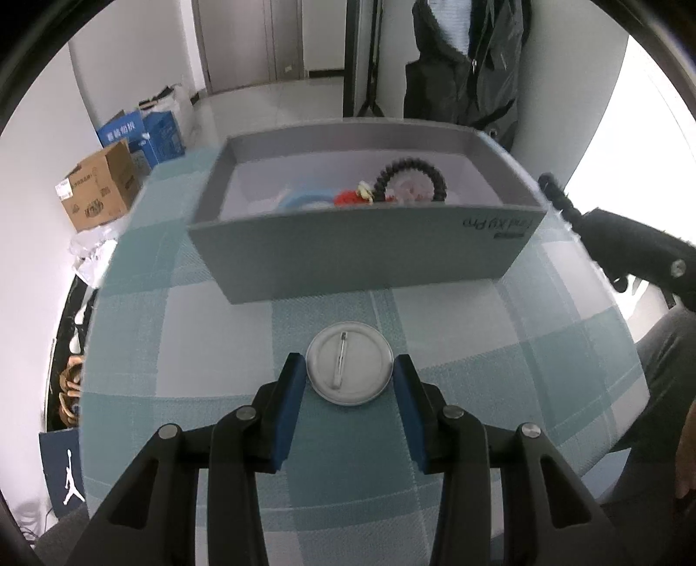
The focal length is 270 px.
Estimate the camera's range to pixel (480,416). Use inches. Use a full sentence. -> Pixel (480,416) appears at a camera distance of 5 inches.
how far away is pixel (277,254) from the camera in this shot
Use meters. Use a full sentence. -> The range from the camera to pixel (277,254) is 0.12 meters.
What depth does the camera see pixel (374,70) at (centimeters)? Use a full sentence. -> The distance between the lens and pixel (374,70) is 101 centimeters.
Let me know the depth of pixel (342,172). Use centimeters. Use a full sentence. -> From where the picture was taken, pixel (342,172) is about 19 centimeters away.
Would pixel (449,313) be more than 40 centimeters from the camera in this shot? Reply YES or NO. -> NO
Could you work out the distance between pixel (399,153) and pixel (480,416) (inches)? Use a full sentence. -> The estimated distance from pixel (480,416) to pixel (399,153) is 7 inches.
